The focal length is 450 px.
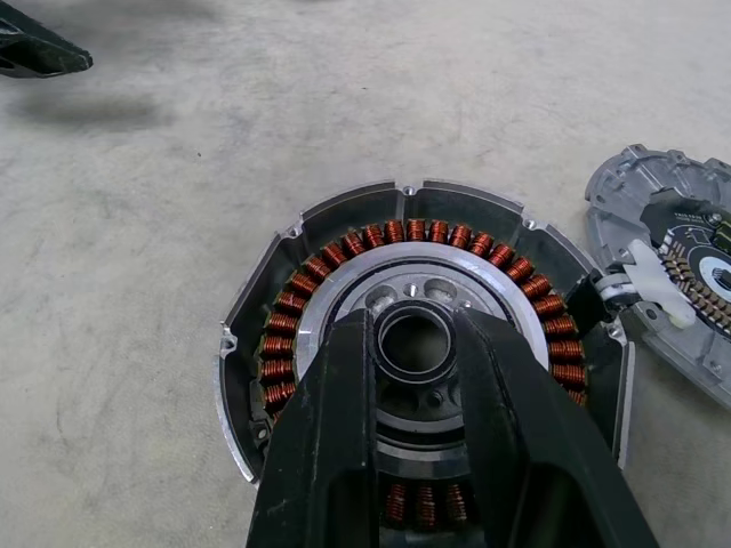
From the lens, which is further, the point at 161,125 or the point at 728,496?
the point at 161,125

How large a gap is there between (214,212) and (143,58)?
0.347 feet

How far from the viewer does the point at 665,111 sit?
18.4 centimetres

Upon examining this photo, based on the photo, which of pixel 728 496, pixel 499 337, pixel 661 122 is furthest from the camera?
pixel 661 122

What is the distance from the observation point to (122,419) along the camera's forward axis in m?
0.12

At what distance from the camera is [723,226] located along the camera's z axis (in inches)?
5.27

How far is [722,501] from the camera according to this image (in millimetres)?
107

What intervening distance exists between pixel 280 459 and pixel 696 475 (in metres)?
0.11

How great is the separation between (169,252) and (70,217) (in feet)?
0.14

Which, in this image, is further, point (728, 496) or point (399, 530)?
point (728, 496)

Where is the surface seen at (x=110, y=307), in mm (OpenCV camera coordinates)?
(-76, 10, 137)

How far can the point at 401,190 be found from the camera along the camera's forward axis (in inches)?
4.99

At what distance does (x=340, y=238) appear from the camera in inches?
5.04

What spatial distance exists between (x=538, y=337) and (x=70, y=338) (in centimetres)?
13.0

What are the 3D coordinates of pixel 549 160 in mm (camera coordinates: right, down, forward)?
(73, -44, 170)

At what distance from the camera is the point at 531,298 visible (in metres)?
0.12

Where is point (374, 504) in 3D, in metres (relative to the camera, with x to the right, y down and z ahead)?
(0.002, 0.031, 0.061)

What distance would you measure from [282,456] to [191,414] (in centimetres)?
6.9

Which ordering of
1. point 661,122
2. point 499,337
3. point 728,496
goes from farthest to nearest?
1. point 661,122
2. point 728,496
3. point 499,337

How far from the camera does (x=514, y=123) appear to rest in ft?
0.59

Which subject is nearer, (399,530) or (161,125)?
(399,530)

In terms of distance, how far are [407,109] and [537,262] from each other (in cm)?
9.5

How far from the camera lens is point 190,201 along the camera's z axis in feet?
0.53
